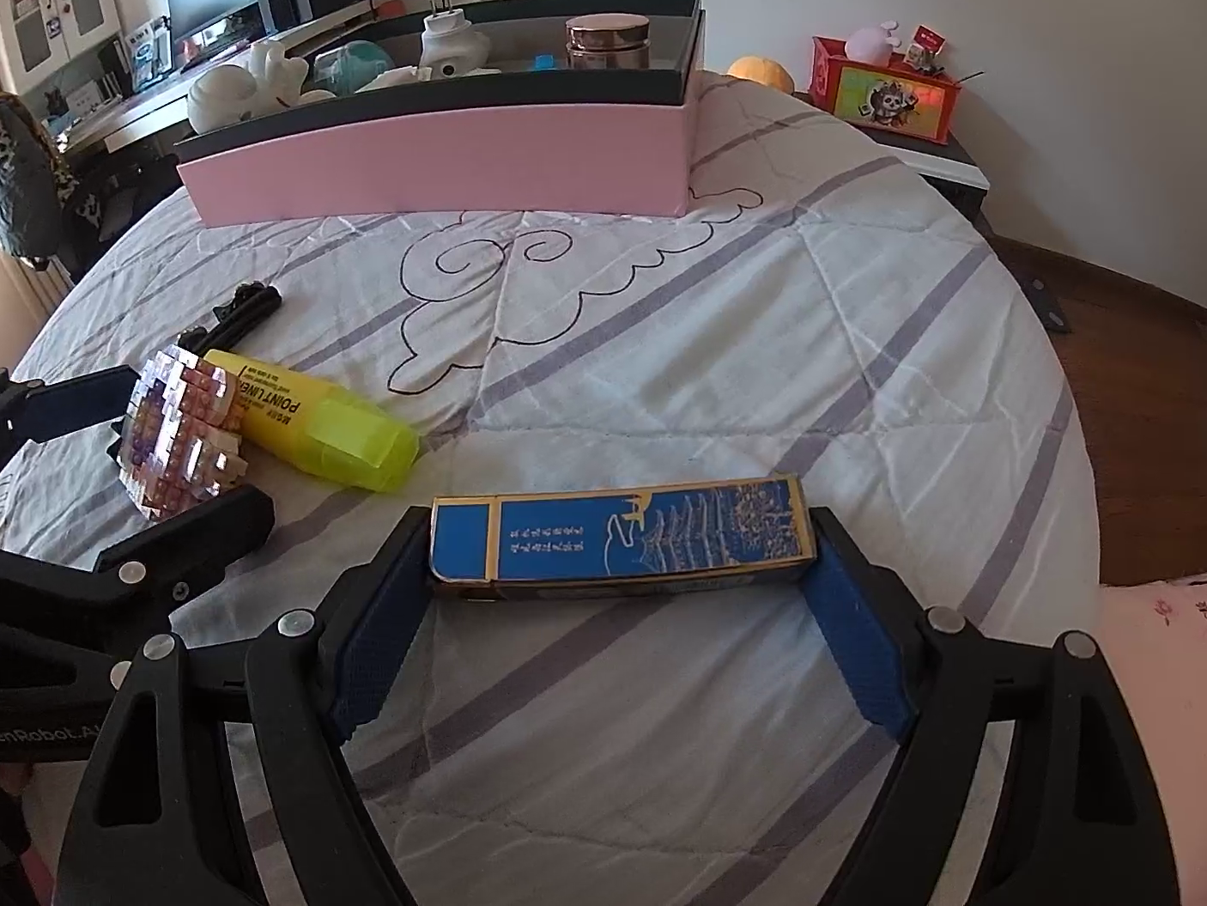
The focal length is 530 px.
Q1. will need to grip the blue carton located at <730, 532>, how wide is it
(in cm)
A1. Something like 2 centimetres.

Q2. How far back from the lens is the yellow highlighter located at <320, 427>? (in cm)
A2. Roughly 12 centimetres.

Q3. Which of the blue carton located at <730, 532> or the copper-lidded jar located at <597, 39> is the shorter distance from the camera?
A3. The blue carton.

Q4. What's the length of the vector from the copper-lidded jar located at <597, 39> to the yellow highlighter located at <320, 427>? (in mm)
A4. Just about 229 millimetres.

